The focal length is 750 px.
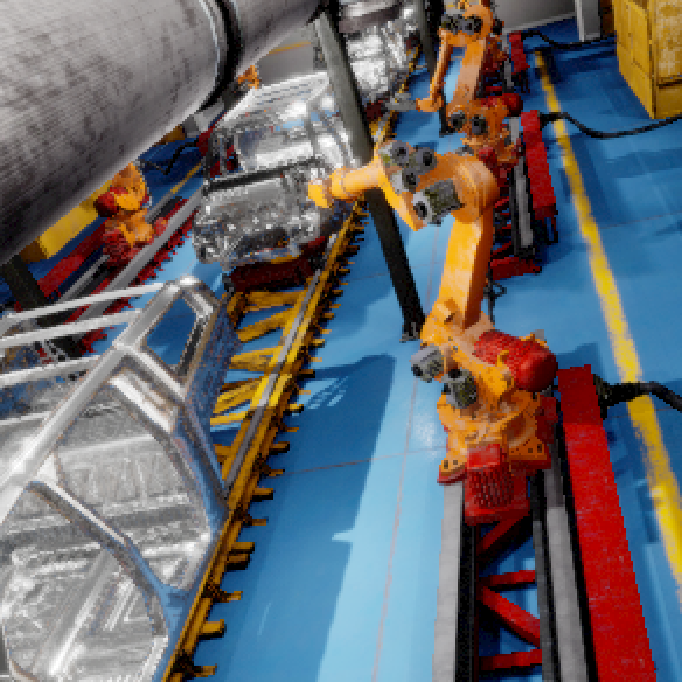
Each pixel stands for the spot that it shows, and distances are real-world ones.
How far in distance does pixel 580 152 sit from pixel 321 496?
26.5 ft

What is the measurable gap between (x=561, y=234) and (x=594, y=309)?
2.13 m

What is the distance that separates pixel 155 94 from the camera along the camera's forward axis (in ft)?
7.11

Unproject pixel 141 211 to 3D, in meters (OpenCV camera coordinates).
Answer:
(-2.96, -1.88, 12.91)

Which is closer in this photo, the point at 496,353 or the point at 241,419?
the point at 496,353

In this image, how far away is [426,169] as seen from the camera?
15.1ft

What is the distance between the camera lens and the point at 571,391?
5251 mm

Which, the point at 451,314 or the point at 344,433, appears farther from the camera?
the point at 344,433

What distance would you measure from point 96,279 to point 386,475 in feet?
24.5

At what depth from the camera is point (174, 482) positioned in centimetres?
566

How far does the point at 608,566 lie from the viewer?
370 centimetres

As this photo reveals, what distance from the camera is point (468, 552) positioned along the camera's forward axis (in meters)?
4.65

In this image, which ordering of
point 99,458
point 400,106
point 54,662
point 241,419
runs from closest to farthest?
point 54,662 → point 99,458 → point 241,419 → point 400,106

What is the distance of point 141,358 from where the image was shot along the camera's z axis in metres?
5.21

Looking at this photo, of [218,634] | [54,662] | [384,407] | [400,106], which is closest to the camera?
[54,662]

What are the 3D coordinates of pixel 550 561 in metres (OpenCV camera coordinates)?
(1.28, 1.36, 4.32)

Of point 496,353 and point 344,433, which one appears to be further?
point 344,433

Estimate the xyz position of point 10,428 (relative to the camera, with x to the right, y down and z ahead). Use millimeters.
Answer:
(-1818, 540, 4605)

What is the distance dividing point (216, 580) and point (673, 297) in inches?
198

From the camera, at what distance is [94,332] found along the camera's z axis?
10851 millimetres

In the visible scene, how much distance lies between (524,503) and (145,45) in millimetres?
3517

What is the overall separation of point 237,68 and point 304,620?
348 cm

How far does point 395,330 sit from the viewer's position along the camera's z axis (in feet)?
27.6
